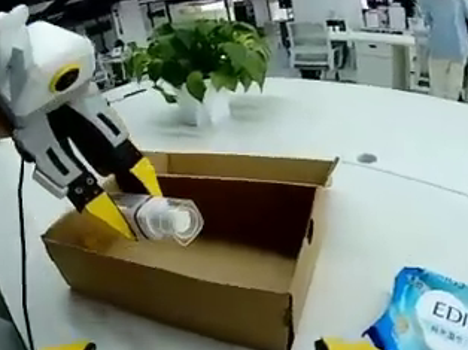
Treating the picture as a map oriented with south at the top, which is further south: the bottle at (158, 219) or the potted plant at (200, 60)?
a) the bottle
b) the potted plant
b
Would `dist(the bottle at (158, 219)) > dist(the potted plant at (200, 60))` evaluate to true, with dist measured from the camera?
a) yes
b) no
b
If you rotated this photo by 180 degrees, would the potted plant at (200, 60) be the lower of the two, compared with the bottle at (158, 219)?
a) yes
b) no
a
